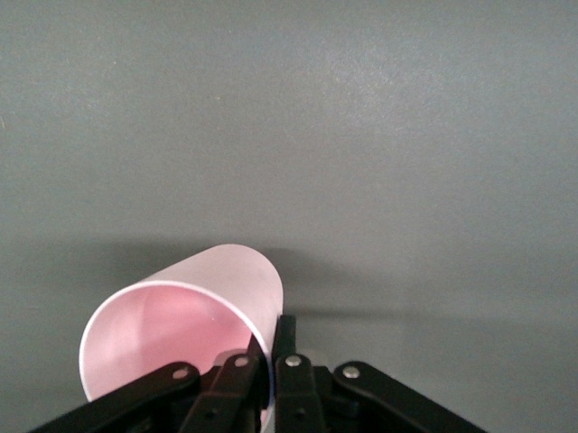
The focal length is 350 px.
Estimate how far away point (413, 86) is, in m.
0.22
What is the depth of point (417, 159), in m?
0.22
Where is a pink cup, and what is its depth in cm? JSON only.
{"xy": [195, 311], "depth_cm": 20.2}
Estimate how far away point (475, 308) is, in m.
0.24
